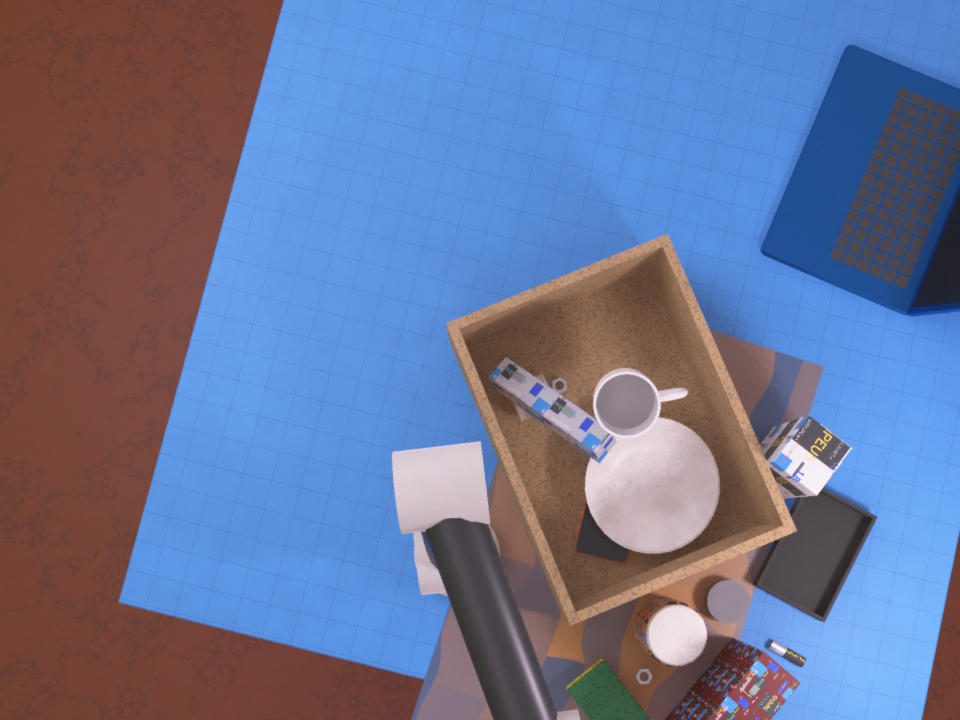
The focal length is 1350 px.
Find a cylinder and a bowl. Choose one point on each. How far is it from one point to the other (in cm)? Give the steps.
Cylinder: at (727, 601), depth: about 178.2 cm
Bowl: at (654, 489), depth: about 181.0 cm
Gap in the image plane: about 17.2 cm
Depth gap = 181.0 - 178.2 = 2.8 cm
Straight-line distance = sqrt(gap in the image plane^2 + depth gap^2) = sqrt(17.2^2 + 2.8^2) = 17.4 cm
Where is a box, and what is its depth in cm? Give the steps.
Position in the image: (552, 409)
Edge pixels: (495, 369), (609, 449)
Size in pixels = sqrt((609 - 495)^2 + (449 - 369)^2) = 139 px
Actual size: about 18.4 cm
Depth = focal length * actual size / size in pixels = 1350 * 18.4 / 139 = 178.7 cm
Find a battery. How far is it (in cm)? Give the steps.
Position in the image: (787, 653)
Edge pixels: (769, 643), (804, 663)
Size in pixels = sqrt((804 - 769)^2 + (663 - 643)^2) = 40 px
Actual size: about 5.2 cm
Depth = focal length * actual size / size in pixels = 1350 * 5.2 / 40 = 175.5 cm
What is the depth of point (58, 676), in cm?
263.3
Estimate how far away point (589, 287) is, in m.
1.789
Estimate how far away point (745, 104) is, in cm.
189.2
